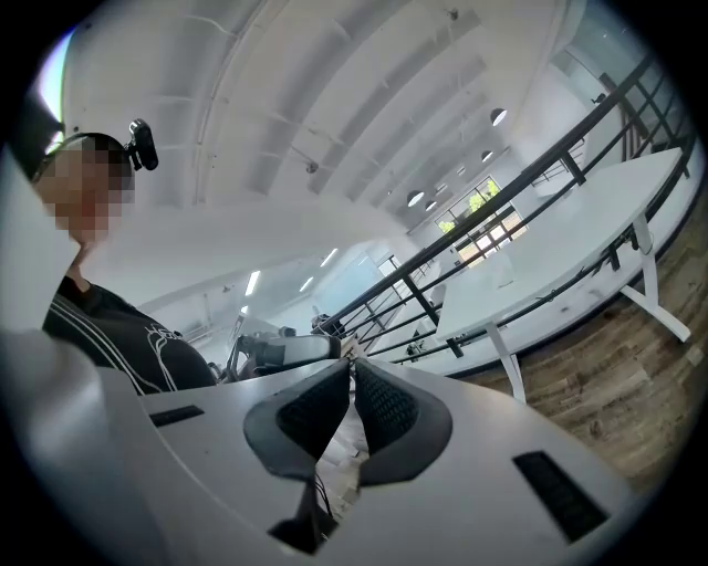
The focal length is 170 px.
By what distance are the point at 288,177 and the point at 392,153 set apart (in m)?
3.159

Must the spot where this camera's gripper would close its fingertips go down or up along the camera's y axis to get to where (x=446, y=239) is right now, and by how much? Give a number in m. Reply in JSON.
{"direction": "up", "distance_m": 0.349}

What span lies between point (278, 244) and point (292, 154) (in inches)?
67.16

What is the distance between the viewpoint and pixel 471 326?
0.474 m

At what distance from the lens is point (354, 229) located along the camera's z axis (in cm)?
491.6

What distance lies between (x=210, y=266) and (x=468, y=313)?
284.3cm

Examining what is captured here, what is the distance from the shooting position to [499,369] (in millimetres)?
955

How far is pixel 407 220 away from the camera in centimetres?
778.7

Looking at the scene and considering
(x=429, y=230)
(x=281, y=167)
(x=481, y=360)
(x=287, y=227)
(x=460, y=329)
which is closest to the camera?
(x=460, y=329)

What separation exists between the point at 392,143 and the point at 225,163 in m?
4.381

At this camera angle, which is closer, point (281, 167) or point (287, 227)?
point (281, 167)

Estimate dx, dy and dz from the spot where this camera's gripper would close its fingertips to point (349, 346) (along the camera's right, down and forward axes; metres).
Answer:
(-0.052, 0.654, 1.603)

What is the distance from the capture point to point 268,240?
280.0 centimetres

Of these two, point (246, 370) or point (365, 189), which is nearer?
point (246, 370)

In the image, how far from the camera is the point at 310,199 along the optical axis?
399.5 centimetres

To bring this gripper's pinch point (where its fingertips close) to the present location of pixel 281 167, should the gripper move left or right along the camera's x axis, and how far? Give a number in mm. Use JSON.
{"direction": "left", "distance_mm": 1340}

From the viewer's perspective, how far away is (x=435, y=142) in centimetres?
443.9

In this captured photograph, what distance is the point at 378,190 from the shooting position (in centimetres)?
567.8

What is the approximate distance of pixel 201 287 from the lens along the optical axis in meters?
1.856

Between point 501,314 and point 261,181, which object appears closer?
point 501,314

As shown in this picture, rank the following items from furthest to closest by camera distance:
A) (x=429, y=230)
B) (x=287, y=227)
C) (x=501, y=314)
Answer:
(x=429, y=230), (x=287, y=227), (x=501, y=314)

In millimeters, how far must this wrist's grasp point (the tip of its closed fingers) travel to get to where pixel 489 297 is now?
655

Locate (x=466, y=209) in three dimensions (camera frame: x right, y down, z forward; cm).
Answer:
(522.4, -332.3, 663.2)

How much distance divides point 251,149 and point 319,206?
2233 millimetres

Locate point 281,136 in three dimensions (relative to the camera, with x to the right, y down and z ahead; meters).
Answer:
(-1.242, -2.451, 2.185)

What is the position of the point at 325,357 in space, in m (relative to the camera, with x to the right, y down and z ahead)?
(-0.030, 0.079, 0.161)

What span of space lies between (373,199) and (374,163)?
1.751m
